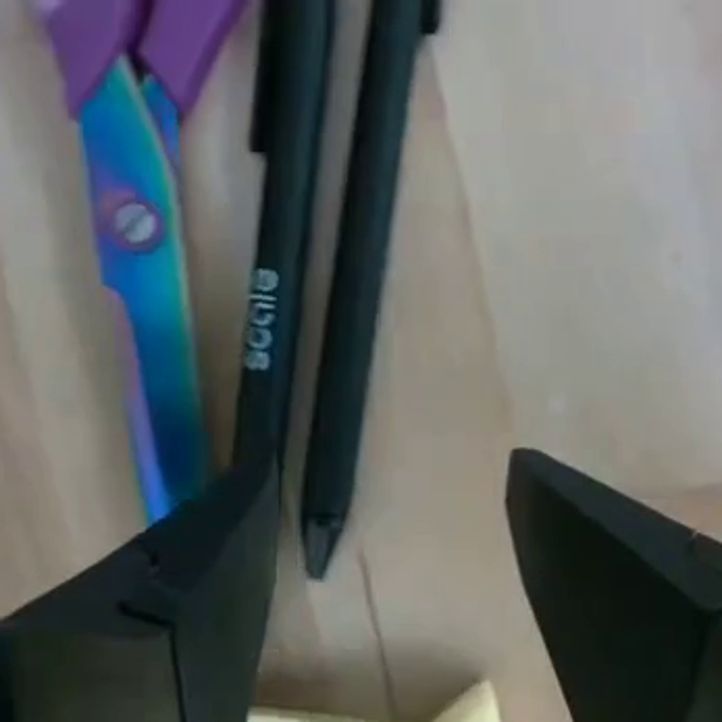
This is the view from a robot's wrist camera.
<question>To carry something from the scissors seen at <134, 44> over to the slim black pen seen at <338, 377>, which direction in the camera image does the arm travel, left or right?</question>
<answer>right</answer>
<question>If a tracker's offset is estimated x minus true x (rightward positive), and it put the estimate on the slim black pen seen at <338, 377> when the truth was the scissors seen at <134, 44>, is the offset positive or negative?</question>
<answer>positive</answer>
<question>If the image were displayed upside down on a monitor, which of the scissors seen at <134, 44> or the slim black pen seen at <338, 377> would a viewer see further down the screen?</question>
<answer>the scissors</answer>
